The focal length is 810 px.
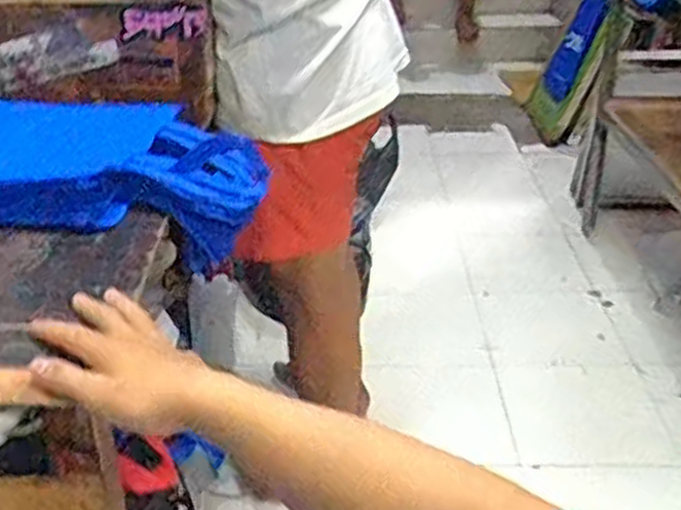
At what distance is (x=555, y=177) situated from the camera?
2415mm

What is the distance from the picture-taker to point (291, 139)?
1009mm

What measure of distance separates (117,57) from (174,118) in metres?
0.129

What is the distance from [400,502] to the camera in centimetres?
45.3

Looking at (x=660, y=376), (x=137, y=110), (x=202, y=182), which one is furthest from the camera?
(x=660, y=376)

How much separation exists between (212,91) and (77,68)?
0.159m

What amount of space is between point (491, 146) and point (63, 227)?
1.892 m

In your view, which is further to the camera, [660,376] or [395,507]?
[660,376]

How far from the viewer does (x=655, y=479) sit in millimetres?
1642

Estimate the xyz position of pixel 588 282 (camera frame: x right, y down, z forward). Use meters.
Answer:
(0.628, 0.069, 2.120)

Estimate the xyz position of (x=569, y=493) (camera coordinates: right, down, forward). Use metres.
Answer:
(0.435, 0.455, 1.603)

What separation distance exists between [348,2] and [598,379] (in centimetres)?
120.8

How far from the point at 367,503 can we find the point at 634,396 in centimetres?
152.3

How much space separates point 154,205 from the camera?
0.726m

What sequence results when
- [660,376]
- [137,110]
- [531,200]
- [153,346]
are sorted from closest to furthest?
[153,346]
[137,110]
[660,376]
[531,200]

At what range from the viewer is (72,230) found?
0.694m

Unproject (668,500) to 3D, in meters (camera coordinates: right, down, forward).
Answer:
(0.638, 0.479, 1.655)

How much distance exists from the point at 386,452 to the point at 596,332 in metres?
1.581

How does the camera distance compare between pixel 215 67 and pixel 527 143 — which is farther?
pixel 527 143

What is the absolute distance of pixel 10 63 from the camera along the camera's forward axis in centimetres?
91.3

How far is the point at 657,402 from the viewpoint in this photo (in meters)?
1.816

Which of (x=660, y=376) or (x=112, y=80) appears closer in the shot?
(x=112, y=80)

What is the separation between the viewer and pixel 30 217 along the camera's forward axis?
700 mm
